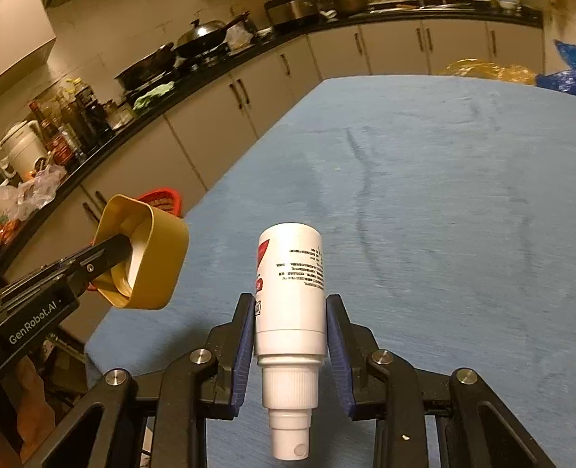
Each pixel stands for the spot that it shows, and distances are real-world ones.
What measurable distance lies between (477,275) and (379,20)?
1629 millimetres

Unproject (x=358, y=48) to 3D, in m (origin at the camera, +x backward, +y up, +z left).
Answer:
(-1.384, 1.095, -0.422)

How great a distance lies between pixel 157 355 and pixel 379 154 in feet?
1.069

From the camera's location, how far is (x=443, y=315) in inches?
6.80

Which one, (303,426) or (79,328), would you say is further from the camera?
(79,328)

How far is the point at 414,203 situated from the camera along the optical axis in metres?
0.255

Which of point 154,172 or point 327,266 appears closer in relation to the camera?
point 327,266

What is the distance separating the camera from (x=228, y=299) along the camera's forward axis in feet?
0.799

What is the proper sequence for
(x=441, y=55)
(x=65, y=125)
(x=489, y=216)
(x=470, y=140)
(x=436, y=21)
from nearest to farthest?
(x=489, y=216)
(x=470, y=140)
(x=65, y=125)
(x=436, y=21)
(x=441, y=55)

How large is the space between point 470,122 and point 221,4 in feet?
6.478

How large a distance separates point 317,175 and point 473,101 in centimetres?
31.0

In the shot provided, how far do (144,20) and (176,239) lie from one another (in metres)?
1.692

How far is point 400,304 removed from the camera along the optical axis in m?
0.192

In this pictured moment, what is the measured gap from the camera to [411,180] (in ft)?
0.913

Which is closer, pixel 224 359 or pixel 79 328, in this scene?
pixel 224 359

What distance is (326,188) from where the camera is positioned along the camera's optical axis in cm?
31.1

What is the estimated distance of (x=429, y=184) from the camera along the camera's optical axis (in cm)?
26.6

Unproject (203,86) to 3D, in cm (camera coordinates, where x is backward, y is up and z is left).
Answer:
(-100.1, 59.4, 34.3)

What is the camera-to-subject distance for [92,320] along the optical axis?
0.788 metres

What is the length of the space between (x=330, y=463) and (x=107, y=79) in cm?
160.1

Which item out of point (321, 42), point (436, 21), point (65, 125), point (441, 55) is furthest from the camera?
point (321, 42)

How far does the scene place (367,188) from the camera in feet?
0.954

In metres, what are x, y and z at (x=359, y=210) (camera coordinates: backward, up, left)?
(-0.272, 0.023, -0.070)
